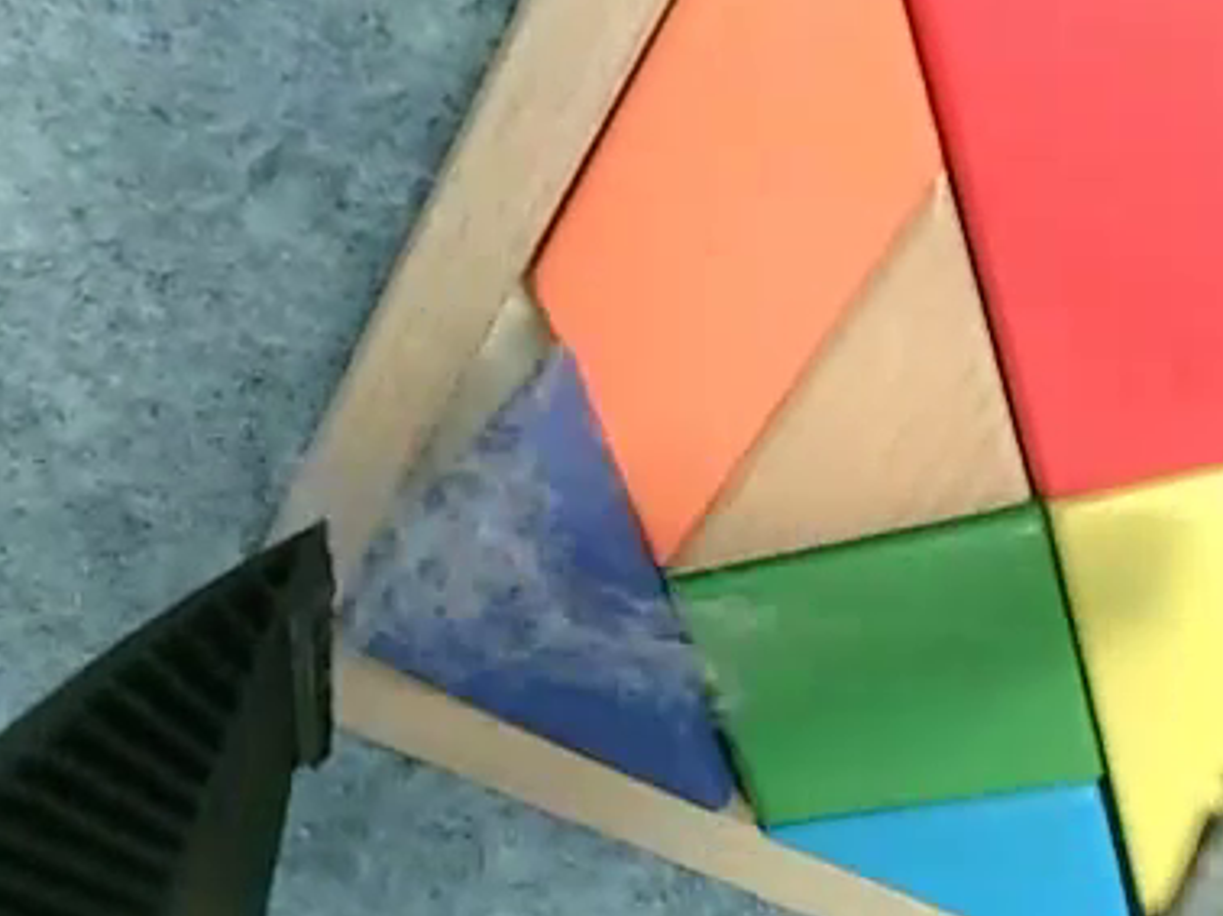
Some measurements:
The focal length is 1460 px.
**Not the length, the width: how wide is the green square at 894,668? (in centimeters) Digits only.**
3.5

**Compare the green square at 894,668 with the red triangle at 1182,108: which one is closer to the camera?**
red triangle

